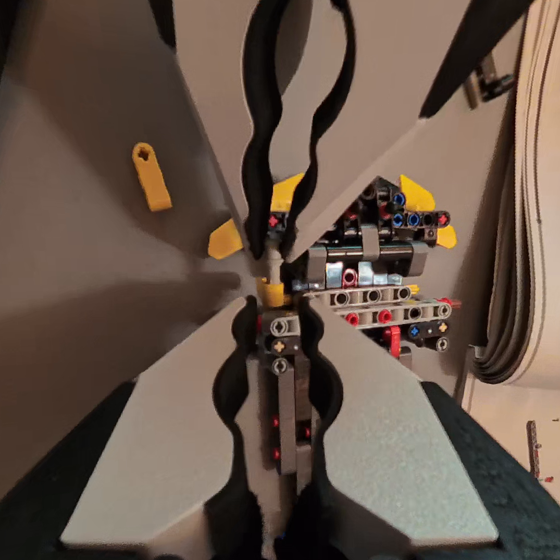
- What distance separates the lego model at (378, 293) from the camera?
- ~0.183 metres.
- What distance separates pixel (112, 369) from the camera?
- ~0.167 metres.
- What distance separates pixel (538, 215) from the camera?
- ~0.218 metres.
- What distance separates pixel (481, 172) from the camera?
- ~0.228 metres.
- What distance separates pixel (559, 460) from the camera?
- ~0.259 metres.
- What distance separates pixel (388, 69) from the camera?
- ~0.102 metres.
